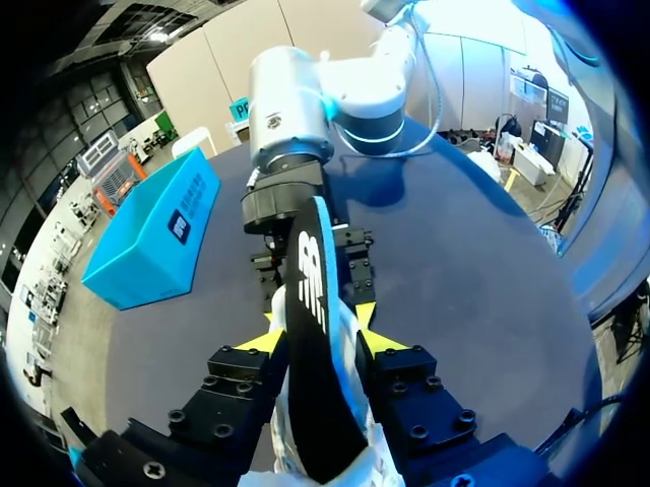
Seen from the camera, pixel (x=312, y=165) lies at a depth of 18.9 cm.
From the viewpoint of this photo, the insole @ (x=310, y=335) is 9.7 cm away.
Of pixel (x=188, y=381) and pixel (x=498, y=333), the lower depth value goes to pixel (x=498, y=333).
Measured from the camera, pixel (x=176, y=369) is 24.0 cm away.
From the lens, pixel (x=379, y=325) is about 23.5 cm away.
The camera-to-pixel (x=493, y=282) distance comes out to 22.2 cm.
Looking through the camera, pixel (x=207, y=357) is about 24.8 cm away.
